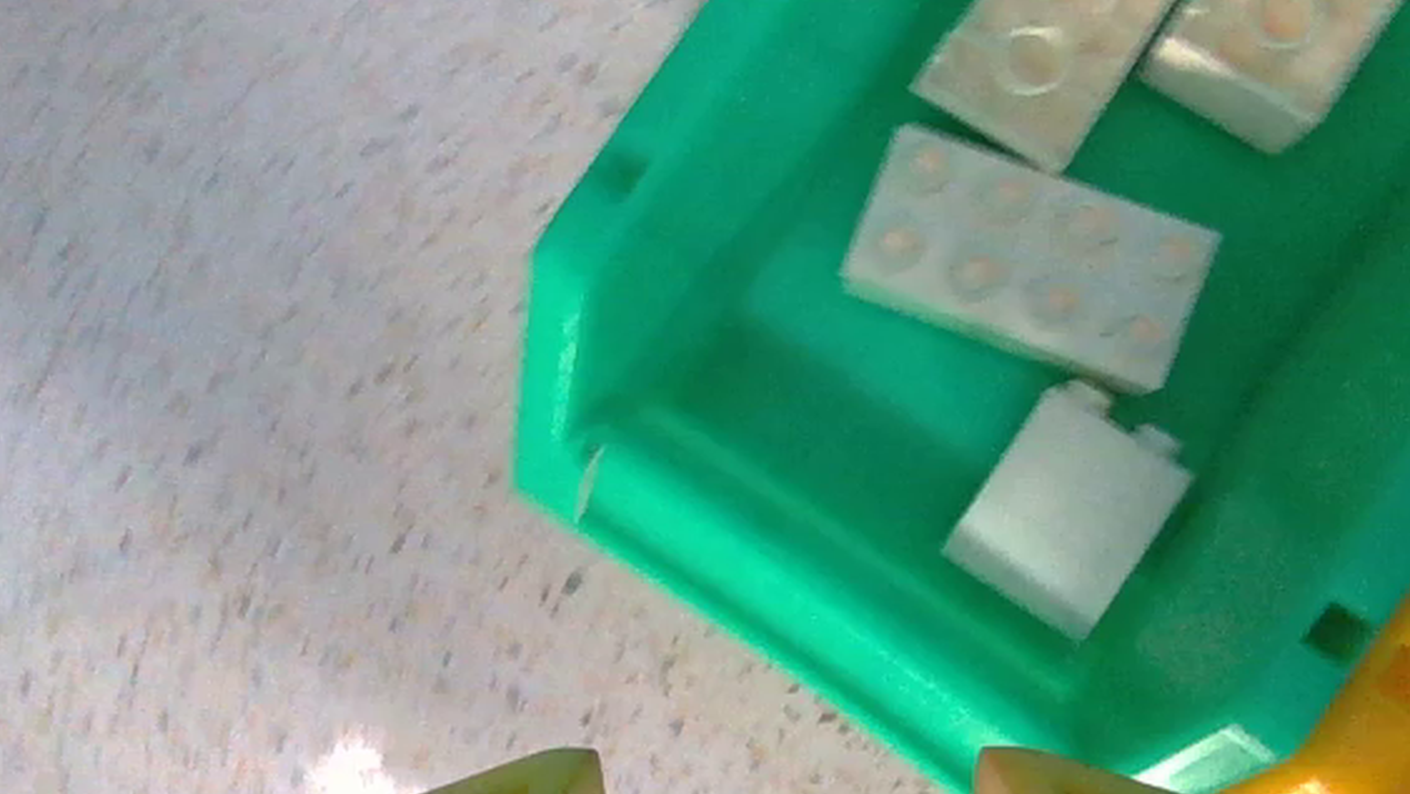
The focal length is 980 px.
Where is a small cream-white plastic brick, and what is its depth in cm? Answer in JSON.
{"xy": [1023, 259], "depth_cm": 18.4}
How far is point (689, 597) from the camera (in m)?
0.18
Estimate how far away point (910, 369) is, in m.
0.21
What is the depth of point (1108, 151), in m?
0.20
